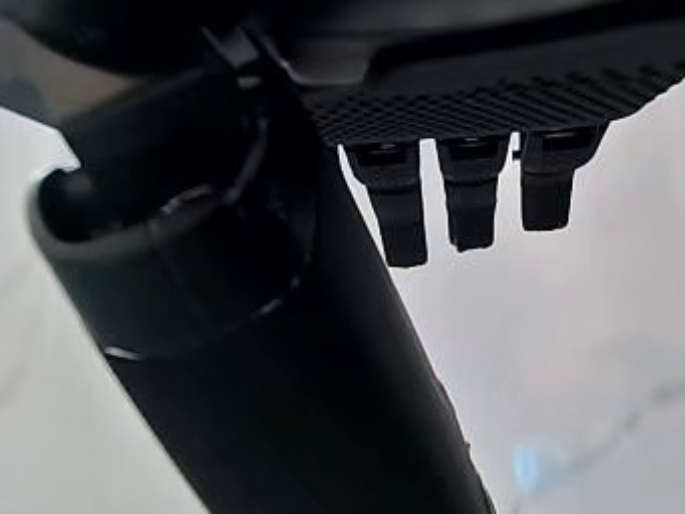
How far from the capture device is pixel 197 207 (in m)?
0.054

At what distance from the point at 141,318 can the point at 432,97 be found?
39 mm

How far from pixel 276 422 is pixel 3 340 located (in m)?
0.916

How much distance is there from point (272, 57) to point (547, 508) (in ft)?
1.877

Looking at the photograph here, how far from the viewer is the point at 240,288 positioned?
5.5 cm

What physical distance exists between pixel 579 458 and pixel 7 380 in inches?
28.79

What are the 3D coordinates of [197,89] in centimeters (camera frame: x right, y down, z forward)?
(-1.2, -1.4, 5.5)

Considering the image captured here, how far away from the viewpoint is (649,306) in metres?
0.532

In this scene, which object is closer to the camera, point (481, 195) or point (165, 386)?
point (165, 386)

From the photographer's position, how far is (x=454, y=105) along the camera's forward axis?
0.238ft

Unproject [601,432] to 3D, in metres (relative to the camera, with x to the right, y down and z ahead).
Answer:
(0.241, 0.164, 0.525)

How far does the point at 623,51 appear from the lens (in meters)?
0.058

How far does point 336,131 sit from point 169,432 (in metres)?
0.042

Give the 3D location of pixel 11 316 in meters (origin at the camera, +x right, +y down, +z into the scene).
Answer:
(-0.439, 0.084, 0.855)

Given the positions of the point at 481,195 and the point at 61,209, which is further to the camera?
the point at 481,195

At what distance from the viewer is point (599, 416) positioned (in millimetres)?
530

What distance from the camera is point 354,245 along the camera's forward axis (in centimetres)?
6.5

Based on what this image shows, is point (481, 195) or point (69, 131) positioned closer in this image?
point (69, 131)

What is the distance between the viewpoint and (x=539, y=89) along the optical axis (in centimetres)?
6.7

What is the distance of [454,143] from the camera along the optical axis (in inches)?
5.57

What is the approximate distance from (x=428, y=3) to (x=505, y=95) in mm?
20
